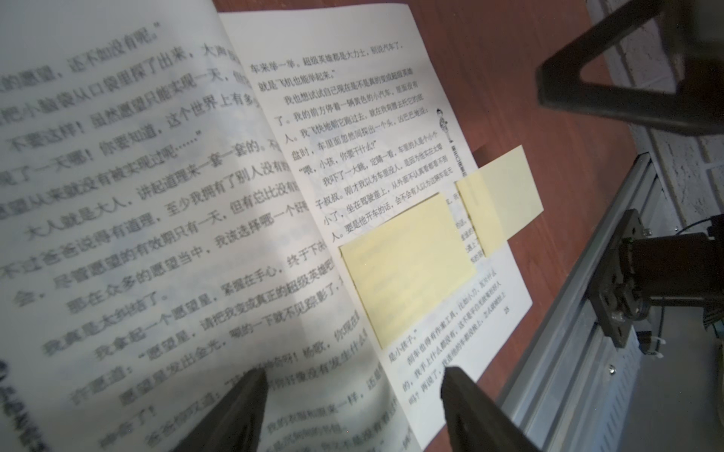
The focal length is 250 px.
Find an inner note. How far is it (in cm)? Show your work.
Location: (408, 266)
Opposite edges: (385, 222), (433, 309)
Size in pixels = √((433 − 385)² + (309 − 222)²) = 99 px
Actual size ≈ 5.7 cm
Distance = focal length × actual size ÷ size in pixels = 250 × 5.7 ÷ 99 = 14.4 cm
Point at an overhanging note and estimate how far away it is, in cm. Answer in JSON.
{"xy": [505, 195], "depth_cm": 20.9}
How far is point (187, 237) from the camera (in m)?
0.094
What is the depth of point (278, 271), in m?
0.102
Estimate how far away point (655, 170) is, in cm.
45.3
